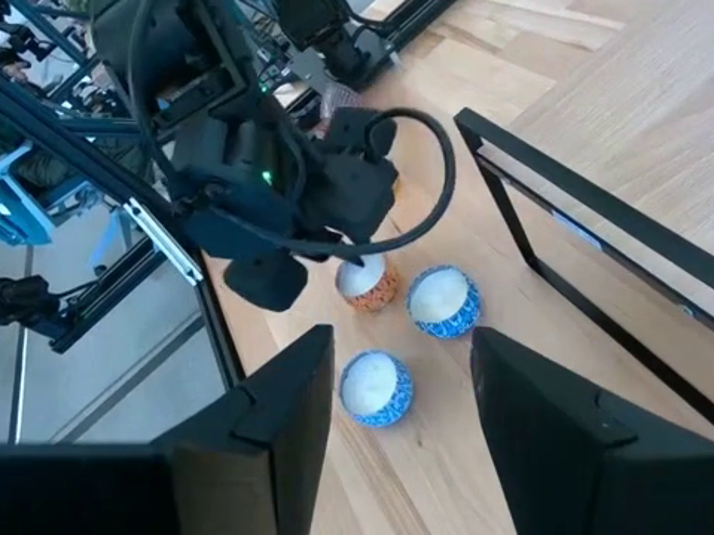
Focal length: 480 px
[INFO] pixel 333,299 distance from viewpoint: 52.8 centimetres
[INFO] depth to pixel 713,49: 26.9 centimetres
[INFO] line length pixel 647,219 to pixel 18,269: 384.5 centimetres
[INFO] pixel 647,219 camera depth: 20.2 centimetres
[INFO] camera depth of pixel 348,31: 70.7 centimetres
